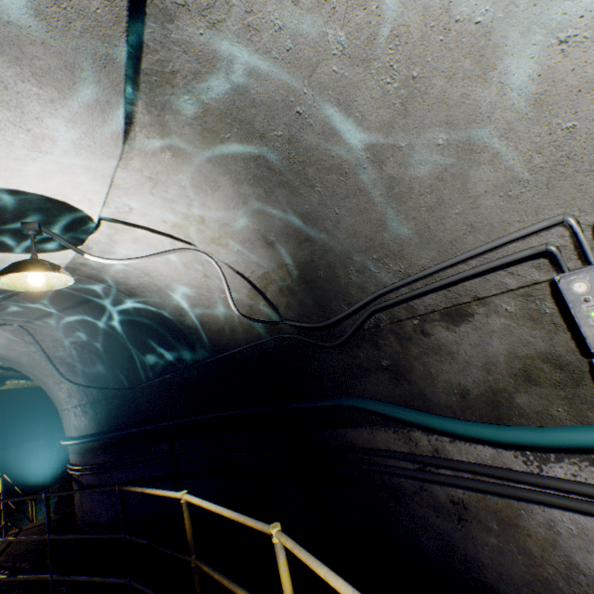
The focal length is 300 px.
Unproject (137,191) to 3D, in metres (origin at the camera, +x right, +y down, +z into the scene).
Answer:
(-1.34, -0.89, 2.50)

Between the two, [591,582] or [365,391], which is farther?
[365,391]

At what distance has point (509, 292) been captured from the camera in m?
1.74

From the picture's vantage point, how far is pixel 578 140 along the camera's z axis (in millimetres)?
1257

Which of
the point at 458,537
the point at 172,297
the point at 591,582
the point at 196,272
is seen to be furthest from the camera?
the point at 172,297

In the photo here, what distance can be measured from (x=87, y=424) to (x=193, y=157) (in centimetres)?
565

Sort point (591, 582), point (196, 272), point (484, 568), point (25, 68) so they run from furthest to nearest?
point (196, 272)
point (484, 568)
point (591, 582)
point (25, 68)

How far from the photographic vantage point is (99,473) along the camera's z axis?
210 inches

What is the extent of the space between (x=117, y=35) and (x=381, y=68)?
122 cm

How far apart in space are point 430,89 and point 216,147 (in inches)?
53.4

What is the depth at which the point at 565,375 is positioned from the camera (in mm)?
1622

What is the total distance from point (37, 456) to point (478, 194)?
18.8 m

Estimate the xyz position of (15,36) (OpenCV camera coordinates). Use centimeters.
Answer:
(-119, -110, 125)

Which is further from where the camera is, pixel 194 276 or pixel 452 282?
pixel 194 276

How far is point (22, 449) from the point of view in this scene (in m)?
12.8

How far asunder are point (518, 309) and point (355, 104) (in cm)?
148

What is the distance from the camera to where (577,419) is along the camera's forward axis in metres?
1.61

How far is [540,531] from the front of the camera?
1.84 metres

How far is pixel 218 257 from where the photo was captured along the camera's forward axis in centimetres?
316

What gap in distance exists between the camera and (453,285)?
6.45 ft

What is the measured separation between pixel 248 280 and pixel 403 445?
2.18m

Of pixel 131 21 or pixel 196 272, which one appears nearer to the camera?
pixel 131 21

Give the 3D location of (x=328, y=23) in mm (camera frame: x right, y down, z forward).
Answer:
(141, -1236, 1343)
